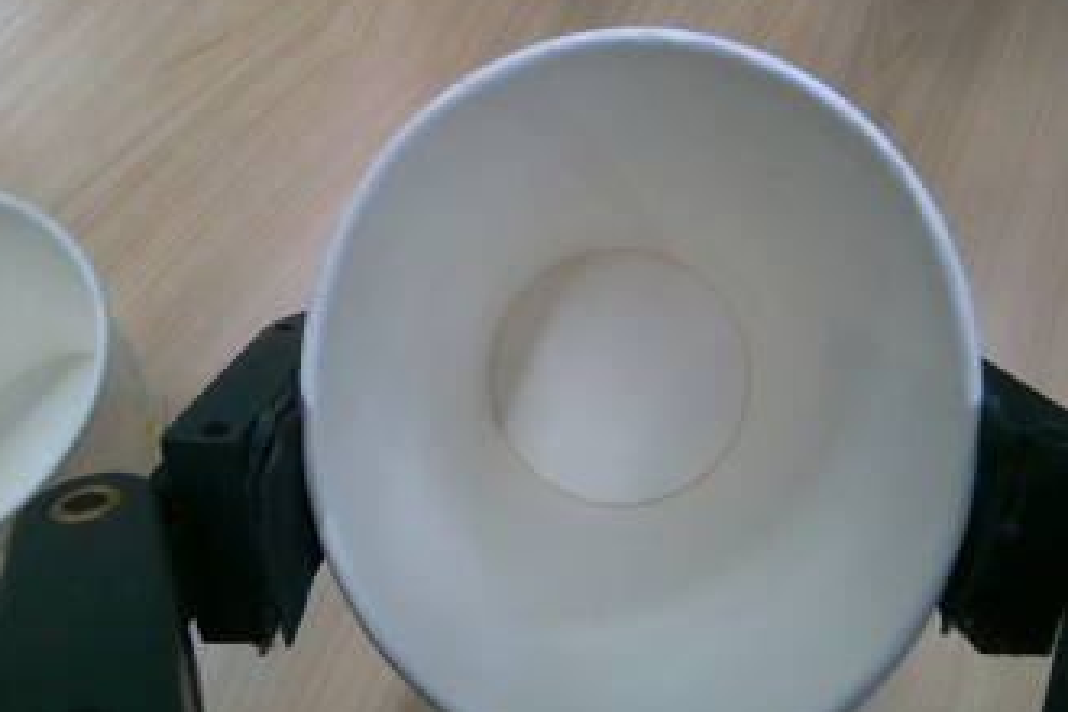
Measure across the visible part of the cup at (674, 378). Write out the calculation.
Physical size ~ 7.3 cm
Edges: (302, 378), (975, 378)
Size in pixels = 975 - 302 = 673 px
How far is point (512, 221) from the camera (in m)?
0.102
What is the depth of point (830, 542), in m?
0.086
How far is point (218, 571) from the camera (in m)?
0.072
